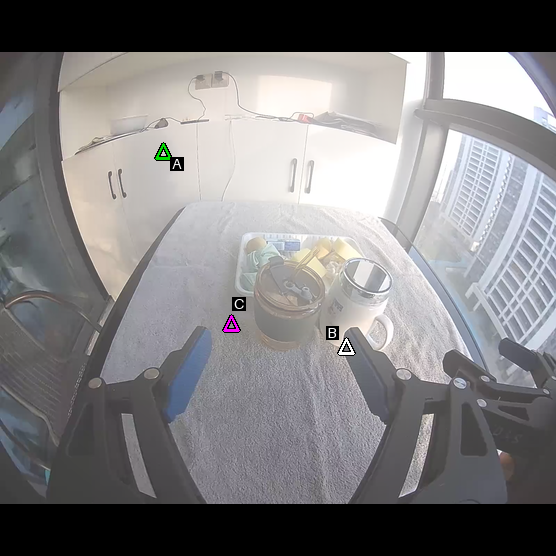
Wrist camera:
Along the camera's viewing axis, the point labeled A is 61.3cm out.
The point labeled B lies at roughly 10.9cm from the camera.
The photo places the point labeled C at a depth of 33.4cm.
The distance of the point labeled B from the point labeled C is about 25.3cm.
